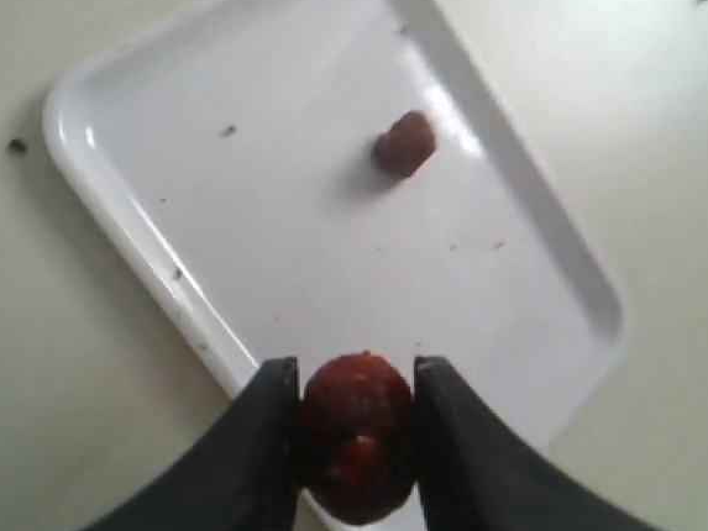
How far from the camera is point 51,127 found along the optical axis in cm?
23.4

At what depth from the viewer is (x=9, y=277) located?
9.00 inches

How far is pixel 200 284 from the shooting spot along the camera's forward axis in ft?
0.833

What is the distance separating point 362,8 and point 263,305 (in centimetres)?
15.7

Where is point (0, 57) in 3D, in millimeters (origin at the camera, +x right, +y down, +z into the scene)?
(-138, -82, 236)

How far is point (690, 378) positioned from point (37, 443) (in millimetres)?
339

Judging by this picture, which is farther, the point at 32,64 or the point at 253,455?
the point at 32,64

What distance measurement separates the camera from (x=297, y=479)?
11.2 cm

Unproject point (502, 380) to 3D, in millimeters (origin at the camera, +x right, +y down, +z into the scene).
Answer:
(74, 57, 308)

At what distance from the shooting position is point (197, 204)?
25.7 cm

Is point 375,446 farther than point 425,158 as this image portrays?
No

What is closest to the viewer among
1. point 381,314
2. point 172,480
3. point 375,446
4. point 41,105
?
point 172,480

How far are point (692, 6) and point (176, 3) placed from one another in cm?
33.3

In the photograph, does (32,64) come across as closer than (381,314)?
Yes

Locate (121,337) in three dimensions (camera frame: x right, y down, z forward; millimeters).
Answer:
(-91, 28, 241)

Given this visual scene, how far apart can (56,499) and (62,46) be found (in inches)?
6.92

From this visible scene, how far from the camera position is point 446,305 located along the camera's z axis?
0.983ft

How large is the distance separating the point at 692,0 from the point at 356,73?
0.258 metres

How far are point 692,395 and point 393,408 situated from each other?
0.319m

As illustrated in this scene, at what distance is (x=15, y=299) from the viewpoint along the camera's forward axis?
22.8 centimetres

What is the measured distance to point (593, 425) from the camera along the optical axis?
1.083 feet

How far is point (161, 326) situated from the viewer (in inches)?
9.74

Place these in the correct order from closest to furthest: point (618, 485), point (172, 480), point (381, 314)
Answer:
point (172, 480) → point (381, 314) → point (618, 485)
